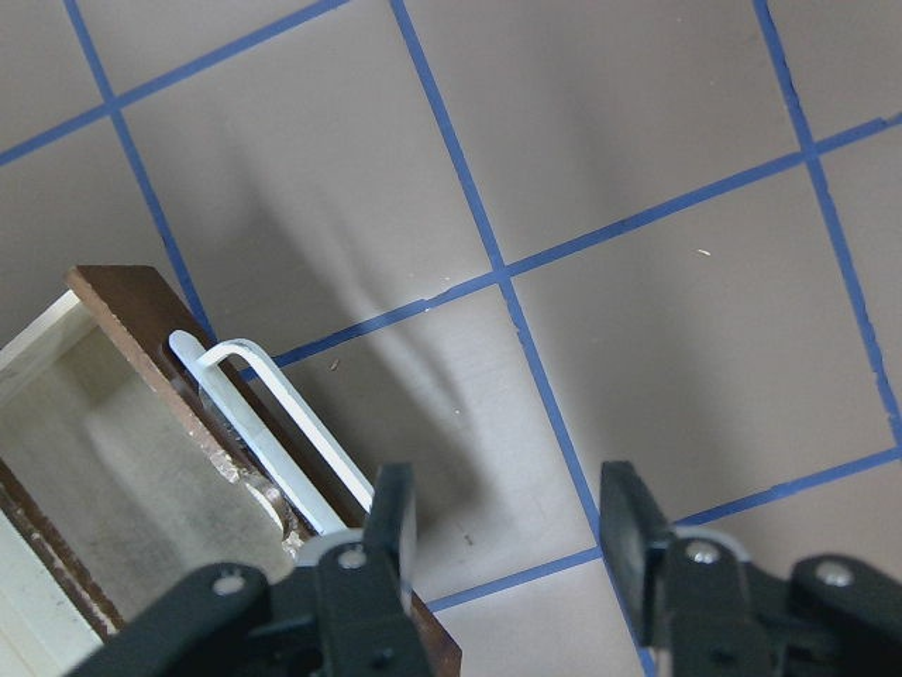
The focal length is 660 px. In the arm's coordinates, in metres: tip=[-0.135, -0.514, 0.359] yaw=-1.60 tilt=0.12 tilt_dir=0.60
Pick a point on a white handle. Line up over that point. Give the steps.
White handle: at (202, 363)
Spot straight below the gripper: (520, 336)
Gap right in the picture ~ -0.174 m
Gap up in the picture ~ 0.002 m
Picture right, in the arm's axes = (cos(yaw), sin(yaw)) = (cos(-1.60), sin(-1.60)) = (-0.029, -1.000)
Picture up, in the arm's axes = (-sin(yaw), cos(yaw)) = (1.000, -0.029)
Move = gap right * picture right + gap up * picture up = -0.174 * (-0.029, -1.000) + 0.002 * (1.000, -0.029) = (0.007, 0.174) m
Goal = tip + move = (-0.135, -0.514) + (0.007, 0.174) = (-0.128, -0.340) m
Distance to move = sqrt(0.007**2 + 0.174**2) = 0.174 m
Lined up to begin with (within 0.02 m)? 0.174 >= 0.02, so no
